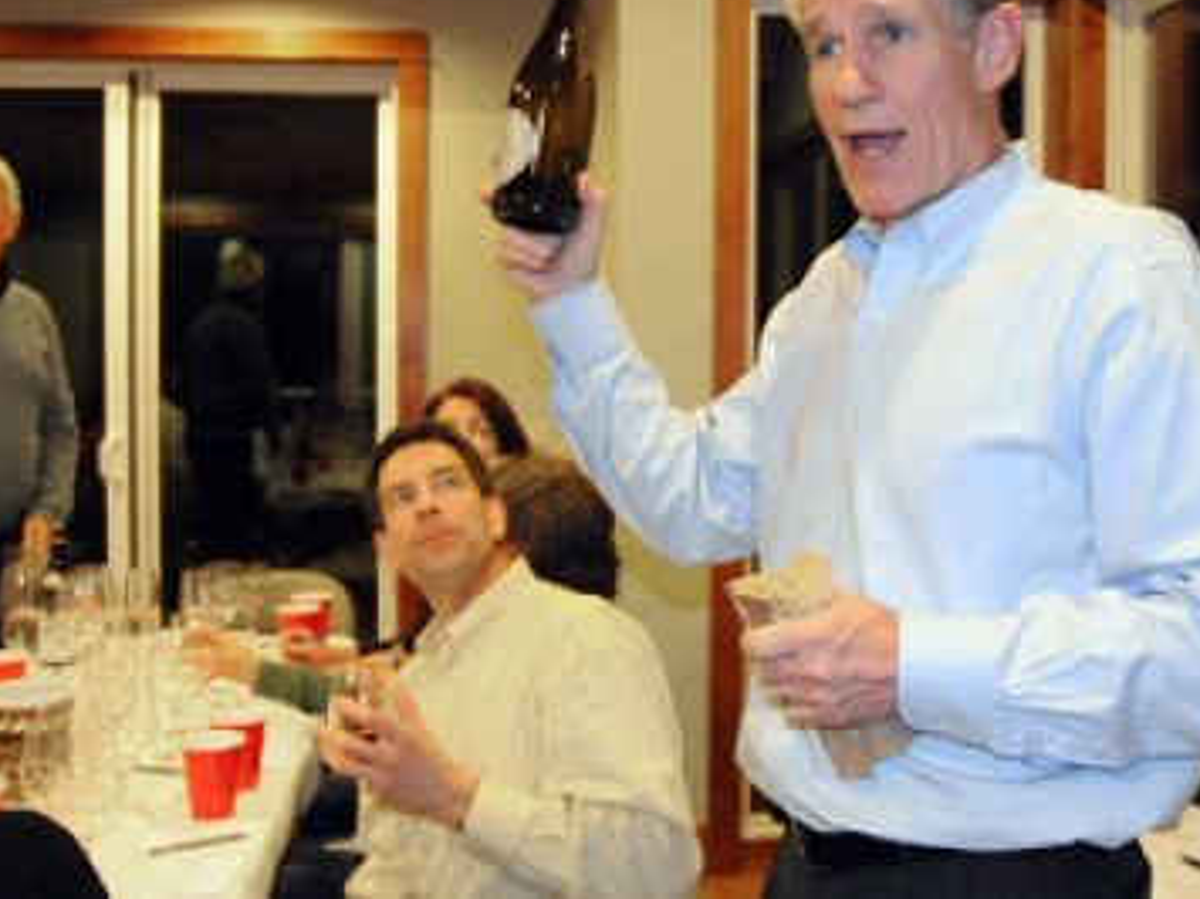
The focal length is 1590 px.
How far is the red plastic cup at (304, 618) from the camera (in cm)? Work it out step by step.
Endpoints: (276, 617), (331, 617)
True size ≈ 10.9 cm
Size in the image = 331 - 276 = 55 px
Distance from the camera = focal length * true size / size in the image = 1590 * 10.9 / 55 = 315.1 cm
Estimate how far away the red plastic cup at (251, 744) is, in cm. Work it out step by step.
Endpoints: (223, 710), (256, 789)
True size ≈ 11.5 cm
Size in the image = sqrt((256 - 223)^2 + (789 - 710)^2) = 86 px
Distance from the camera = focal length * true size / size in the image = 1590 * 11.5 / 86 = 212.6 cm
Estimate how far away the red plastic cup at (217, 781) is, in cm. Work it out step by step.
Endpoints: (212, 729), (212, 821)
True size ≈ 11.6 cm
Size in the image = 821 - 729 = 92 px
Distance from the camera = focal length * true size / size in the image = 1590 * 11.6 / 92 = 200.5 cm
